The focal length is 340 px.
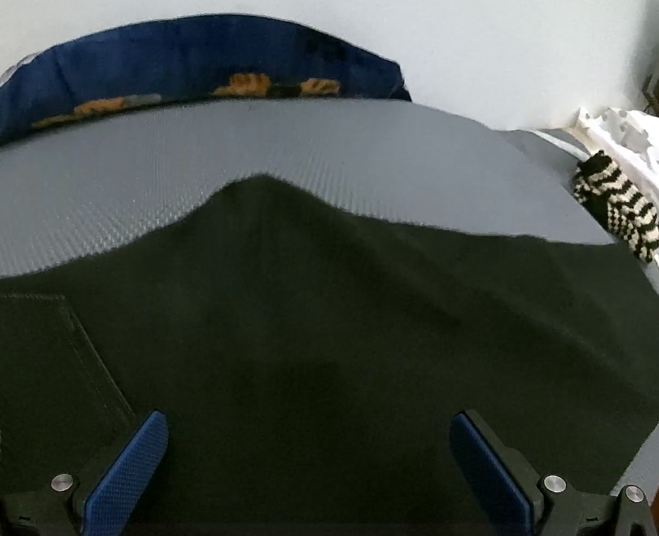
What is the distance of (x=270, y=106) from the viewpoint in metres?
0.38

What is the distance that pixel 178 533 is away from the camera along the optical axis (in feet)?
0.25

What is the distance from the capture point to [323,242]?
0.573 ft

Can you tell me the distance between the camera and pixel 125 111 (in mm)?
327

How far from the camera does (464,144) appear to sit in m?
0.43

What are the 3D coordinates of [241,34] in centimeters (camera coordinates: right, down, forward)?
(-10.2, -29.9, 34.1)

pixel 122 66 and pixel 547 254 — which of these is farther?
pixel 122 66

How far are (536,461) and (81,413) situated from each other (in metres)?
0.20

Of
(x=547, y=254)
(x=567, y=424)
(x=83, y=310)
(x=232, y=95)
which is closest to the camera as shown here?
(x=83, y=310)

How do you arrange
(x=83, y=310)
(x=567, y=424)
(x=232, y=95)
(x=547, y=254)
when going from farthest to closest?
(x=232, y=95)
(x=547, y=254)
(x=567, y=424)
(x=83, y=310)

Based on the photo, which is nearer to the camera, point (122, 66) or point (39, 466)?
point (39, 466)

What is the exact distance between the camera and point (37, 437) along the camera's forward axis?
0.08 meters

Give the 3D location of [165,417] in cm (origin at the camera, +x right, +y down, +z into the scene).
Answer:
(-5.8, 5.2, 10.1)

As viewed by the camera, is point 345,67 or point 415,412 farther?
point 345,67

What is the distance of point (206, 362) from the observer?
11.8cm

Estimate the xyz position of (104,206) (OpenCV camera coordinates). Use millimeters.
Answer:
(-159, -49, 200)

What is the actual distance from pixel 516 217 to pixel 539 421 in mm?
236

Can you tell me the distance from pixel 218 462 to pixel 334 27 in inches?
22.07

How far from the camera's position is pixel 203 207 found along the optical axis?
17.1cm

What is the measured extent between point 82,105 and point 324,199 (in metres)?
0.32

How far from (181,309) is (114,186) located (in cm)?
16.2

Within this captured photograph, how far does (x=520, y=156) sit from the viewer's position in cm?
50.0

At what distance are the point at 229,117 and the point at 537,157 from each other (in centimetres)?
67.8
